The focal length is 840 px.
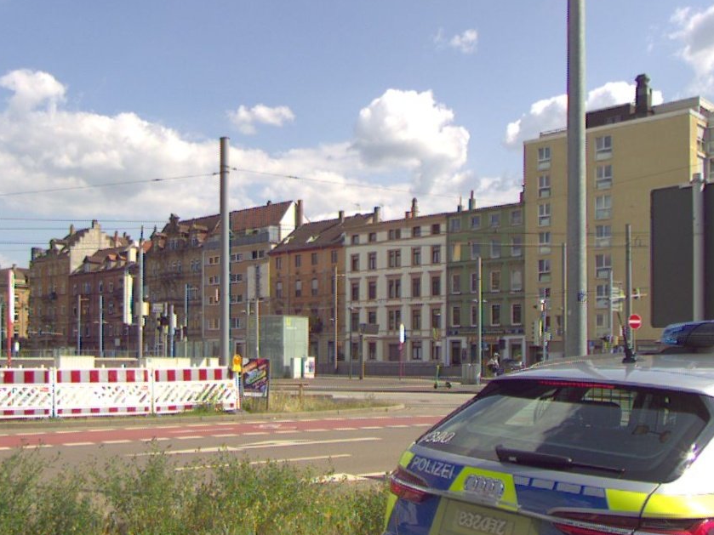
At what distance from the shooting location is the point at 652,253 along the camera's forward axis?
10.6 meters

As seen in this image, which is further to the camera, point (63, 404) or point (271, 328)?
point (271, 328)

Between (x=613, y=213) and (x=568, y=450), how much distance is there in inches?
3272

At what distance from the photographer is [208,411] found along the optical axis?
17806 millimetres

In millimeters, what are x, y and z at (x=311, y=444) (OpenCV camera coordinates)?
(-714, 2626, 12807)

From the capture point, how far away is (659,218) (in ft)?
34.5

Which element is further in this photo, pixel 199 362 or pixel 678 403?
pixel 199 362

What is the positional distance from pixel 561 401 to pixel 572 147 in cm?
507

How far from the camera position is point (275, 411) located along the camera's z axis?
18.3 m

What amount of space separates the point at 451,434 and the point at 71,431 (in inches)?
442

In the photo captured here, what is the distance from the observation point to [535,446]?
365 cm

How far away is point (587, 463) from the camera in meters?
3.58

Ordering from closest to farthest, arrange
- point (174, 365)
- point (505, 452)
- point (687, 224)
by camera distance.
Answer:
point (505, 452)
point (687, 224)
point (174, 365)

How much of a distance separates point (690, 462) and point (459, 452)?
89cm

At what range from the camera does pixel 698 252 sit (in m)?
10.1

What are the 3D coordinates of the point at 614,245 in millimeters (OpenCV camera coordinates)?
(23465, -1777, 83187)

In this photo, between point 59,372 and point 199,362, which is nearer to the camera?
point 59,372

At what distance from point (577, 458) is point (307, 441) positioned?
9.75 meters

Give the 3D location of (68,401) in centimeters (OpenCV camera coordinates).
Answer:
(-588, 262, 1628)

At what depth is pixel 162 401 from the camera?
17.5 meters

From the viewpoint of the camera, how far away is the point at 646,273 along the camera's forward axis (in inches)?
417

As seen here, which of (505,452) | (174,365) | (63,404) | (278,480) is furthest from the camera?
(174,365)

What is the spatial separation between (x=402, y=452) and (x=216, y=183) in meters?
19.8
